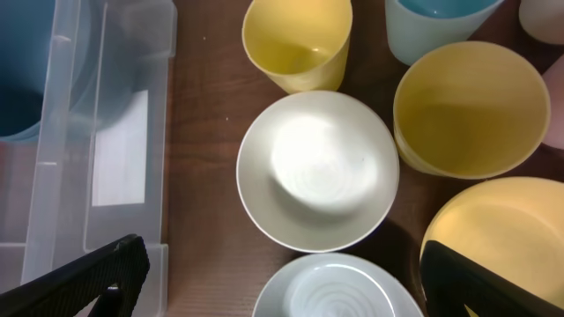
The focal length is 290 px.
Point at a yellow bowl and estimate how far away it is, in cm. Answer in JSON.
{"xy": [498, 224], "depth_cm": 20.8}
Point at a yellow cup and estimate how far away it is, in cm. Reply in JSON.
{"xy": [296, 30], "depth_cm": 24.2}
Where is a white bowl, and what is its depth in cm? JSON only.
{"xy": [318, 164], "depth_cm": 25.2}
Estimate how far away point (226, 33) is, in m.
0.304
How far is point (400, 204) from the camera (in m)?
0.230
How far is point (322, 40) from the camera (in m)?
0.256
